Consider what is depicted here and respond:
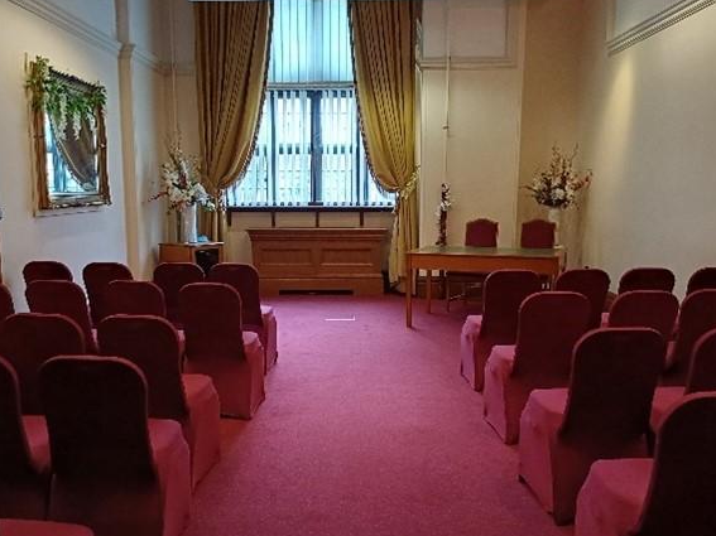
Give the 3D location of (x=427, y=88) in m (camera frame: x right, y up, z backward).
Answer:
(0.83, 2.15, -8.42)

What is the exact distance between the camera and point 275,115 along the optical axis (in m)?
9.31

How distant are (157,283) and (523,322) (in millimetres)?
2660

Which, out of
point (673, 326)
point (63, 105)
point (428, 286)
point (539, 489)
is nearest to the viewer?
point (539, 489)

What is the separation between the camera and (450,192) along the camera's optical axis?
28.2 ft

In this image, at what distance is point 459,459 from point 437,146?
5.51 metres

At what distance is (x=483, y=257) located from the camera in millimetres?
6470

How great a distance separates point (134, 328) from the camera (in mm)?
2904

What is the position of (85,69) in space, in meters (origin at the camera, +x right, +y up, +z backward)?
(-2.58, 1.87, -6.56)

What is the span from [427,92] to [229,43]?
8.49 feet

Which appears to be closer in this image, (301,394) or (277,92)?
(301,394)

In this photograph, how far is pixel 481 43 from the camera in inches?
328

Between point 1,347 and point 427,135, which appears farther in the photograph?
point 427,135

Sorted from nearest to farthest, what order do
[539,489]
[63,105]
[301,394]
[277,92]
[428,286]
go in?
[539,489], [301,394], [63,105], [428,286], [277,92]

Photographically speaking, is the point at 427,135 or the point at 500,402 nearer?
the point at 500,402

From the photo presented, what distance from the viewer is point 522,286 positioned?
439cm

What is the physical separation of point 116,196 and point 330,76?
3.38 m

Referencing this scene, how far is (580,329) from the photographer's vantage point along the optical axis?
3583mm

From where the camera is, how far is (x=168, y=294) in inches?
195

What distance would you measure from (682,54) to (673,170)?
93 cm

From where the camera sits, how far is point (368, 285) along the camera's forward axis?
8.96 meters

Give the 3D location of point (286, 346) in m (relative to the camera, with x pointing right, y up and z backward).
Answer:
(-0.64, -0.69, -6.15)

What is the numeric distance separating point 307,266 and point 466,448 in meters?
5.39
